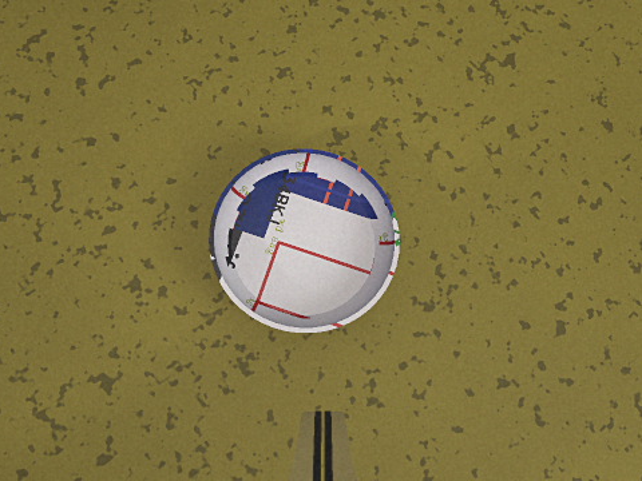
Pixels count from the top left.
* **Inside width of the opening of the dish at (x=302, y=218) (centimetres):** 6 cm
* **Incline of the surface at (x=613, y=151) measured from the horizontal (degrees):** 0 deg
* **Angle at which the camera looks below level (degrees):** 74 deg
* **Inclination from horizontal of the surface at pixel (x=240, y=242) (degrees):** 0 deg
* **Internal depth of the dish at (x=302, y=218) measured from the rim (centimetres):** 1 cm
